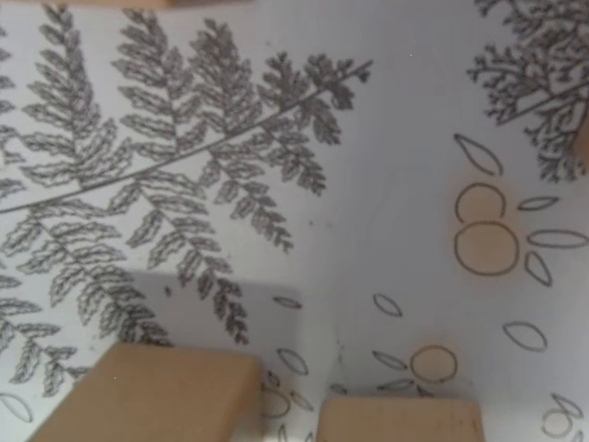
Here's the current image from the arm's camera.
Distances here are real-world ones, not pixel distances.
### Now find how far pixel column 193, row 215 is from pixel column 425, row 18.
5.1cm

### Now find how far pixel column 482, row 171 is from pixel column 160, row 213.
5.7cm

### Now find how far pixel column 193, row 242 is from pixel column 94, row 396.
2.8cm

### Between pixel column 160, row 213 and pixel column 425, row 18, which is further from where the shot was taken?
Pixel column 160, row 213

### Estimate the camera's range to pixel column 193, row 242.
10.1cm

### Camera-to-pixel column 193, row 215 range?
9.9cm

### Does pixel column 300, row 5 lie beyond 10cm of the camera? (Y/N)
N

### At what distance from the camera does pixel column 94, row 396 appear?
9.8cm

